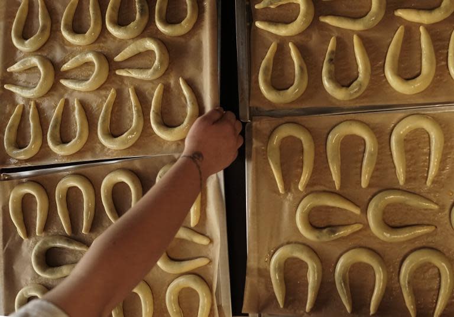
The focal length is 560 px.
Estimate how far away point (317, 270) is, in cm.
91.5
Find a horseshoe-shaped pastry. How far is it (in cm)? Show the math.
Position in the image: (401, 149)
Opposite edges: (403, 184), (420, 114)
Size in pixels = √((420 - 403)² + (184 - 114)²) = 72 px
Real size ≈ 11.5 cm
Distance from the camera = focal length × real size / size in pixels = 560 × 11.5 / 72 = 89.4 cm
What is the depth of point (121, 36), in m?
1.02
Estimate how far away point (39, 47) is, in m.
1.06
